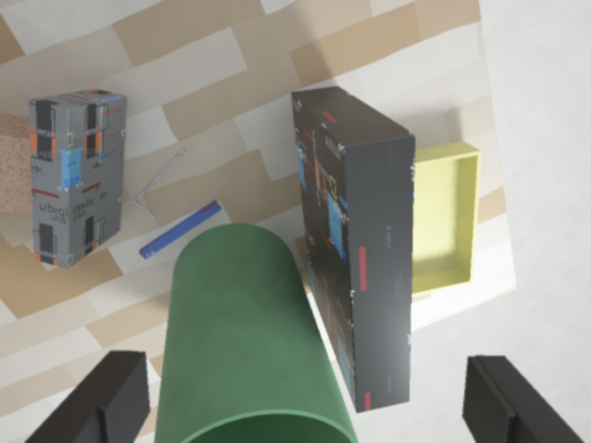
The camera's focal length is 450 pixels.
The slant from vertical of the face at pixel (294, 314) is 0°.
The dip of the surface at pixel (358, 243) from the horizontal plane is 0°.
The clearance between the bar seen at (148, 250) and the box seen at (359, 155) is 7.8 centimeters.
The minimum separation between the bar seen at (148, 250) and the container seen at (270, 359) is 1.1 centimeters.
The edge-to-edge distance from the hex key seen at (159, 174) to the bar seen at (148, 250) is 1.7 centimeters.
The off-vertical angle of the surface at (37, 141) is 69°.
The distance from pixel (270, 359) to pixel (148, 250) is 20.5 centimeters.
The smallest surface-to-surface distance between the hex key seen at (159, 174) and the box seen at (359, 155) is 9.8 centimeters.
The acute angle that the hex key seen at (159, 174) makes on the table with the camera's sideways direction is 44°.
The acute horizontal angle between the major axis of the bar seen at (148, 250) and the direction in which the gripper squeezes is 31°.
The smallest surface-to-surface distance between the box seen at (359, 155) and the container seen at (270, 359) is 1.3 centimeters.
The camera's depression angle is 62°.
